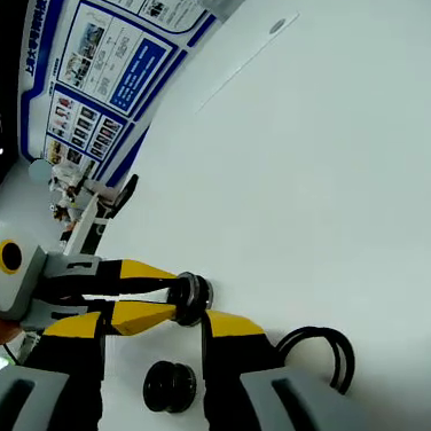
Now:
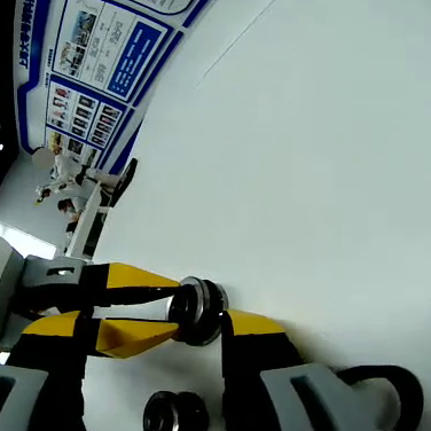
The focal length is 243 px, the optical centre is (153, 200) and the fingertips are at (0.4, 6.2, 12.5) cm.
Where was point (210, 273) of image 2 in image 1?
[202, 269]
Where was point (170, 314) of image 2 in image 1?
[168, 299]
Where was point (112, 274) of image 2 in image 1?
[124, 268]
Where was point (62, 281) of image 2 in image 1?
[81, 273]
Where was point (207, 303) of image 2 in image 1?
[197, 292]
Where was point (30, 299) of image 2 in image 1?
[50, 288]
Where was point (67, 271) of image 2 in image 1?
[84, 265]
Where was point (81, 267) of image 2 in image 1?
[98, 262]
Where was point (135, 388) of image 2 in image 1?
[140, 355]
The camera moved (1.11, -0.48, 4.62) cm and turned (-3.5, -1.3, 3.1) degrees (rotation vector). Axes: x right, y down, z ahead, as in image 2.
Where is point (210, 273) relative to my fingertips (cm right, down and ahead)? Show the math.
In image 1: (202, 269)
Lens distortion: small
With the camera's turn undone = (202, 269) rotated by (3.5, 1.3, -3.1) degrees = (210, 251)
Disparity in y = 251 - 273 = -22 px
Pixels from centre = 251 - 200 = 51 px
Depth = (focal length · move down - pixels from centre · move ahead) / disparity = (243 · (-0.48) - 51 · 4.62) / (-22) = (-116.64 - 235.62) / (-22) = -352.26 / (-22) = 16.0 cm
Right of the camera ≈ 3.9 cm
Down from the camera ≈ 5.1 cm
From the fingertips = (right, down, depth) - fingertips = (3.9, 5.1, 16.0) - (0.4, 6.2, 12.5) = (3.5, -1.1, 3.5) cm
Is that point where the fingertips would close? no
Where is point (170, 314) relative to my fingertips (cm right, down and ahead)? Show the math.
In image 1: (168, 299)
Lens distortion: large, but it has little effect on this depth
With the camera's turn undone = (168, 299) rotated by (3.5, 1.3, -3.1) degrees = (178, 281)
Disparity in y = 281 - 314 = -33 px
Pixels from centre = 281 - 200 = 81 px
Depth = (focal length · move down - pixels from centre · move ahead) / disparity = (243 · (-0.48) - 81 · 4.62) / (-33) = (-116.64 - 374.22) / (-33) = -490.86 / (-33) = 14.9 cm
Right of the camera ≈ 1.1 cm
Down from the camera ≈ 7.6 cm
From the fingertips = (right, down, depth) - fingertips = (1.1, 7.6, 14.9) - (0.4, 6.2, 12.5) = (0.7, 1.4, 2.4) cm
Is that point where the fingertips would close? no
